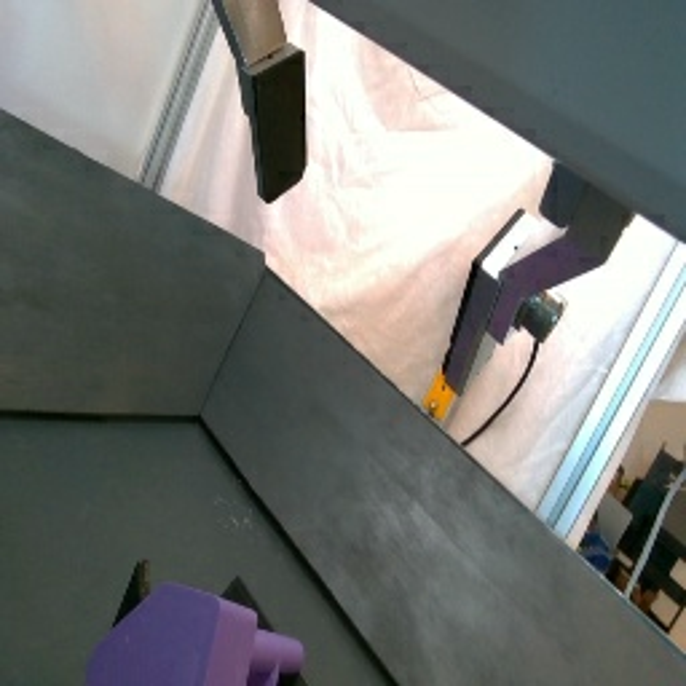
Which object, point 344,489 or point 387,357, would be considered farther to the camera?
point 387,357

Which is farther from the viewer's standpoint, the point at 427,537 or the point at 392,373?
the point at 392,373

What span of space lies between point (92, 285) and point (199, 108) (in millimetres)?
624

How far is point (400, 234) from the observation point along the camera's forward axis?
66.1cm

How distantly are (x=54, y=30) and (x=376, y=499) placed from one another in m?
0.895

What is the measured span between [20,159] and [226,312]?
0.262 m

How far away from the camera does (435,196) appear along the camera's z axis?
645 mm

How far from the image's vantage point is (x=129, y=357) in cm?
45.2

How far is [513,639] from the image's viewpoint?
0.390 meters

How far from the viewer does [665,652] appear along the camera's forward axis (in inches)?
15.14

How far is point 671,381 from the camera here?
1.560 feet

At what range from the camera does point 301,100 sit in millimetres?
144

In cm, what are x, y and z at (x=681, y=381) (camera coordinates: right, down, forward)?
(39.5, 3.1, 47.4)

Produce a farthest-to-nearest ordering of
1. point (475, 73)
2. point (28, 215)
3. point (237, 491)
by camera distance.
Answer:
1. point (237, 491)
2. point (28, 215)
3. point (475, 73)

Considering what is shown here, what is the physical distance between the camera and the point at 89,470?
0.365m

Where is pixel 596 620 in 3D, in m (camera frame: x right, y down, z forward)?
(0.251, 0.198, 0.398)

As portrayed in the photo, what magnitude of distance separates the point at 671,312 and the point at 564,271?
1.652 ft

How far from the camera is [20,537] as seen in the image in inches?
11.17

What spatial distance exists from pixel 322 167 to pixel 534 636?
2.016 feet

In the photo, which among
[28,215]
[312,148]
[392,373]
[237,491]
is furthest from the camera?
[312,148]

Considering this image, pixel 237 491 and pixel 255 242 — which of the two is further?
pixel 255 242

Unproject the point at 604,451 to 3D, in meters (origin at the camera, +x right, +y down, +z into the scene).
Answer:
(0.310, 0.092, 0.478)

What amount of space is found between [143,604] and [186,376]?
1.210 feet
